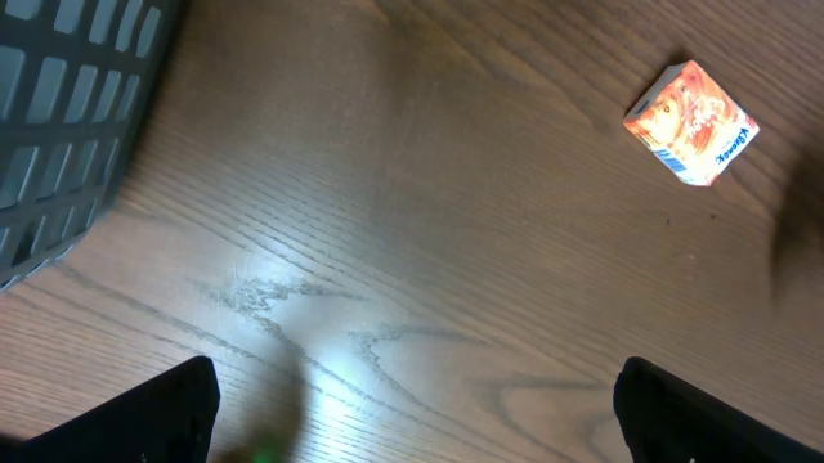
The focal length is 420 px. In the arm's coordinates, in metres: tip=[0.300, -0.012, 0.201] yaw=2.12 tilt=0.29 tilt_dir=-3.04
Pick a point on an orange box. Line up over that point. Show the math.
Orange box: pixel (688, 121)
Where the gripper would land: (375, 223)
Gap right in the picture ≈ 0.208 m
Gap up in the picture ≈ 0.074 m
Picture right, in the arm's axes = (cos(yaw), sin(yaw)) = (cos(2.12), sin(2.12)) = (-0.522, 0.853)
Picture up, in the arm's axes = (-sin(yaw), cos(yaw)) = (-0.853, -0.522)
Move = gap right × picture right + gap up × picture up = 0.208 × (-0.522, 0.853) + 0.074 × (-0.853, -0.522) = (-0.172, 0.139) m
Target = tip + move = (0.300, -0.012) + (-0.172, 0.139) = (0.128, 0.127) m
Length of the move = √((-0.172)² + 0.139²) = 0.221 m
Lined up to begin with (within 0.02 m)? 0.221 ≥ 0.02, so no
